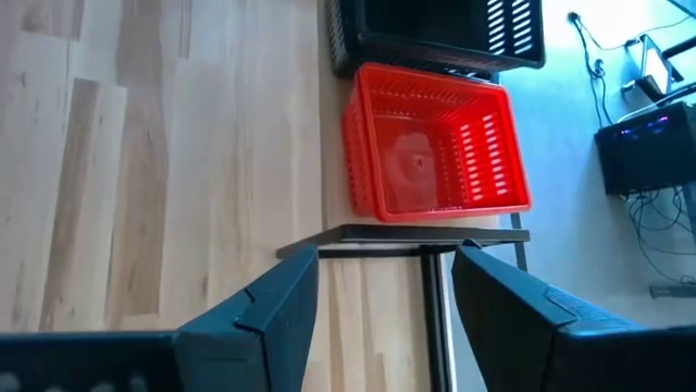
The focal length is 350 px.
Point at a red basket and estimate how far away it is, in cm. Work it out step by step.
Pixel: (433, 161)
Opposite edges: (345, 146), (514, 132)
Apparent span = √((514 − 345)² + (146 − 132)²) = 170 px
Physical span ≈ 15.5 cm
Depth = focal length × physical span / apparent span = 350 × 15.5 / 170 = 31.9 cm
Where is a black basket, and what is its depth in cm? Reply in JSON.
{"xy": [494, 44], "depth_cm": 33.5}
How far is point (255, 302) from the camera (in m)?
0.067
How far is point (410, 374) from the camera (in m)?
0.450
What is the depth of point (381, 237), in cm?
26.5
